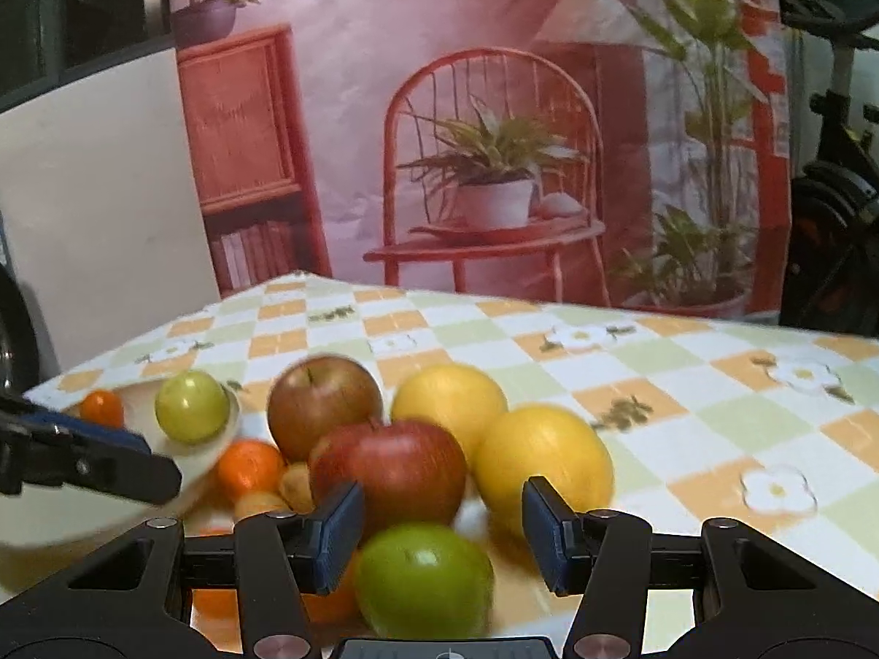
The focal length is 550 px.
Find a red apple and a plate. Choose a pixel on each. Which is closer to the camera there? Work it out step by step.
Red apple: at (409, 468), depth ≈ 19.6 cm
Plate: at (44, 518), depth ≈ 24.8 cm
Depths: 19.6 < 24.8
Closer: red apple
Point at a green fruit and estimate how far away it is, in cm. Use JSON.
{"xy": [421, 580], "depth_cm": 15.9}
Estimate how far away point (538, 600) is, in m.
0.192
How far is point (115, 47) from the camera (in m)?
1.048
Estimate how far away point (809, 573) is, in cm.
6.4
